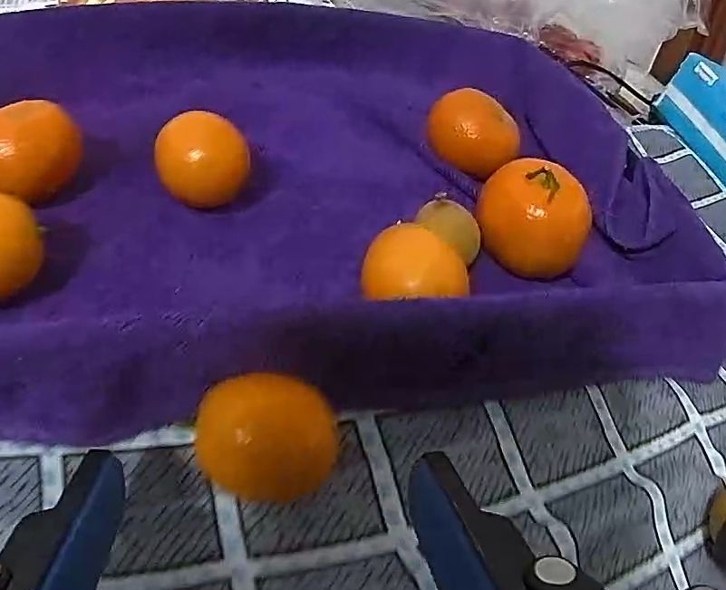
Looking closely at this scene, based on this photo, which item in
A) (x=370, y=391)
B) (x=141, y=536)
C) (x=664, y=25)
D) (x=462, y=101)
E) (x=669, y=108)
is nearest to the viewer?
(x=141, y=536)

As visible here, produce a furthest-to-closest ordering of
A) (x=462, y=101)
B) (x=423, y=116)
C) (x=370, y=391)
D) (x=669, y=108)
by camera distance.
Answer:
(x=669, y=108)
(x=423, y=116)
(x=462, y=101)
(x=370, y=391)

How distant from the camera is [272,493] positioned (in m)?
0.116

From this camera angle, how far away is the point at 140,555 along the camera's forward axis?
0.365ft

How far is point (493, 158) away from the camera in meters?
0.228

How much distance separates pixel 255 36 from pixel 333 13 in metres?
0.044

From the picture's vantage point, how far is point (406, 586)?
0.121m

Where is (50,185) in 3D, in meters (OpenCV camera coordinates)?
(-0.104, -0.039, 0.165)

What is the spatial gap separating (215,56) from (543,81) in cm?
18.0

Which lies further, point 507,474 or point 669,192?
point 669,192

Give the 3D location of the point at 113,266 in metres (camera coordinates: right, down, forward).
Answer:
(-0.077, -0.009, 0.162)

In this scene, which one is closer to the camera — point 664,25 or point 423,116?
point 423,116

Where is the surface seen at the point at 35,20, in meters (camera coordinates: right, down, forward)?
(-0.151, -0.136, 0.211)

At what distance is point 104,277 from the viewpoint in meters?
0.158

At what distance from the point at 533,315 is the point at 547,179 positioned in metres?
0.060

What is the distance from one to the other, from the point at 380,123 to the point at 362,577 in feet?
0.643

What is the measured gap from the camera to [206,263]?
0.565 ft

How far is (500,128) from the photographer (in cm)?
22.7

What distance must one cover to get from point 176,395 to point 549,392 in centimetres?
11.8

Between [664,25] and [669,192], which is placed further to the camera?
[664,25]

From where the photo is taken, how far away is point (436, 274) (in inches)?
6.08

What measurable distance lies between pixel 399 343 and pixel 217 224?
0.275 feet

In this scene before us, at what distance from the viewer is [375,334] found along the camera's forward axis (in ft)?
0.435
